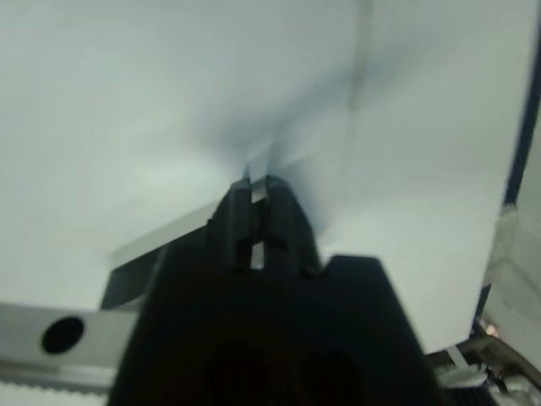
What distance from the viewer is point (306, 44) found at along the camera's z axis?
0.079m

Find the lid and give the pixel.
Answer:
(134, 274)

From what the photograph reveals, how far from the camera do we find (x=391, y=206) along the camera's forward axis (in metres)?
0.136

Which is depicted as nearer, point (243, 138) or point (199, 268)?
point (199, 268)

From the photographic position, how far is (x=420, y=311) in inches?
9.74

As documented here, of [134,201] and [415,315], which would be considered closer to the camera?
[134,201]

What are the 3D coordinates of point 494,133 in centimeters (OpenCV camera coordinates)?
(10.8, -3.2, 11.1)

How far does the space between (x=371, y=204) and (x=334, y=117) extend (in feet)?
0.190

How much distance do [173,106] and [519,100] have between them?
0.460 ft

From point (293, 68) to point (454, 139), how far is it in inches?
3.25

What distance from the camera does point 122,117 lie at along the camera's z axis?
0.283 ft

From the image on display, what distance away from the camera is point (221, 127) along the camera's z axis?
0.093 m

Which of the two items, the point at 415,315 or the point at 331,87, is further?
the point at 415,315

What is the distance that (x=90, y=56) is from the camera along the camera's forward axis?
73 mm

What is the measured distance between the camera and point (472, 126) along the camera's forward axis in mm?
107

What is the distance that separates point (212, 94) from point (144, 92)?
0.022 m

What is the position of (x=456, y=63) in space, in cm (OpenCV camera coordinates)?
(7.2, -5.1, 8.8)

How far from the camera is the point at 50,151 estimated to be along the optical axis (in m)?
0.092
